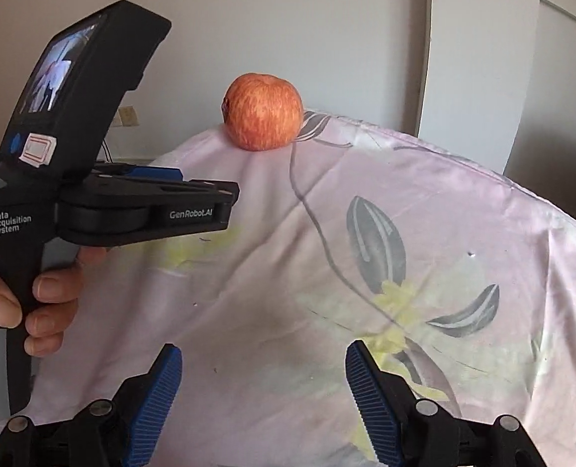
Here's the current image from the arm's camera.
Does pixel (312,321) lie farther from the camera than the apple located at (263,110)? No.
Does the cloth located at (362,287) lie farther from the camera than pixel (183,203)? Yes.
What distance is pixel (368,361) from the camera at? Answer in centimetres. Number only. 10.0
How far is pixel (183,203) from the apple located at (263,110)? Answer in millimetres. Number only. 173
